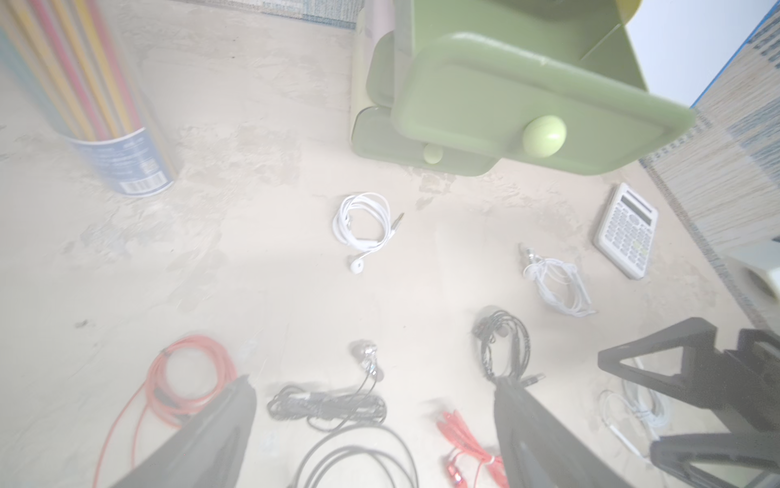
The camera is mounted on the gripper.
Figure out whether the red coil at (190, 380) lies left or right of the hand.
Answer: left
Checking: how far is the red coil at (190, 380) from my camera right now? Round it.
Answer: ~8 inches
